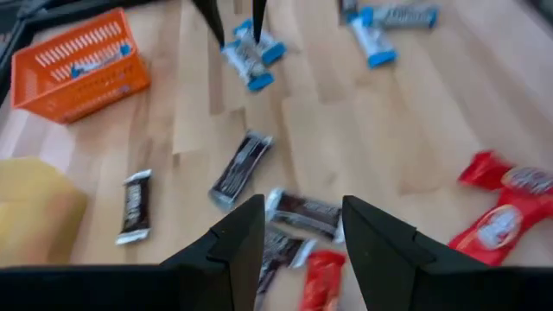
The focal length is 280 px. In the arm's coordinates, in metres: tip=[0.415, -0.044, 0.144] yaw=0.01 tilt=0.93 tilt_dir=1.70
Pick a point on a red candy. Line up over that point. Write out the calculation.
Red candy: pixel (325, 260)
Spot straight below the gripper: (318, 272)
Offset right in the picture ≈ 0.006 m
Offset up in the picture ≈ 0.009 m
Picture right, in the arm's axes = (cos(yaw), sin(yaw)) = (cos(0.01), sin(0.01)) = (1.000, 0.010)
Picture up, in the arm's axes = (-sin(yaw), cos(yaw)) = (-0.010, 1.000)
Move = offset right * picture right + offset up * picture up = 0.006 * (1.000, 0.010) + 0.009 * (-0.010, 1.000) = (0.006, 0.009) m
New position = tip + move = (0.415, -0.044) + (0.006, 0.009) = (0.421, -0.035) m
Distance to move = sqrt(0.006^2 + 0.009^2) = 0.011 m
Already lined up (within 0.02 m)? 0.011 < 0.02, so yes
